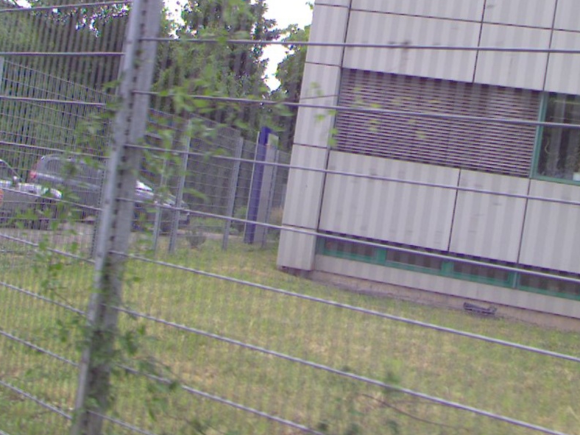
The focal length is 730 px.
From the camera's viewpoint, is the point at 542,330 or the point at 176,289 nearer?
the point at 176,289

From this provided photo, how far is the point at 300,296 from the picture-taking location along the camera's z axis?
11.0 meters

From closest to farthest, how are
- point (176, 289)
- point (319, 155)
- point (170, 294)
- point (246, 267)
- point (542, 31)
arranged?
1. point (542, 31)
2. point (170, 294)
3. point (176, 289)
4. point (246, 267)
5. point (319, 155)

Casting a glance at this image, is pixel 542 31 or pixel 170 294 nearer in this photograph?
pixel 542 31

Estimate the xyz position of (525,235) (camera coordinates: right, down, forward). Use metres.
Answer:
(4.60, 0.33, 13.85)

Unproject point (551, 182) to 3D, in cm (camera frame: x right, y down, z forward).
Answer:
(513, -65, 1388)

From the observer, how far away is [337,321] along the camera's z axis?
27.8ft

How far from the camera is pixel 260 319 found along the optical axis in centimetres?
787

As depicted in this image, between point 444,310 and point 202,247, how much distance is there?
5.78 meters

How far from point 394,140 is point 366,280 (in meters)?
2.83

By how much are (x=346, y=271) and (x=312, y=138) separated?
2.75 meters

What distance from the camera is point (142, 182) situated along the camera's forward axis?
278 cm

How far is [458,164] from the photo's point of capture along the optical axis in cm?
1442

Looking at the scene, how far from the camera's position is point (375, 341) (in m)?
7.16

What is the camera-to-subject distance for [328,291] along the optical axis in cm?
1308

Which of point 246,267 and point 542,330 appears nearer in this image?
point 542,330

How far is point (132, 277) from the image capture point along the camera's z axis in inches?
111

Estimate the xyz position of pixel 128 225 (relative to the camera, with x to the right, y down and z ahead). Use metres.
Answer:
(-0.62, 0.03, 2.86)

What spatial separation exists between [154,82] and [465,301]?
40.8ft

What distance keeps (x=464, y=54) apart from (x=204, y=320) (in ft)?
17.9

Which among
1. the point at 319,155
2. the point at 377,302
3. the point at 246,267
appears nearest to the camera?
the point at 377,302

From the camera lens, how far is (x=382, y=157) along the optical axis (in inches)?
588

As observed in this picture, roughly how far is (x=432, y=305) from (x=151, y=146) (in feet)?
39.4
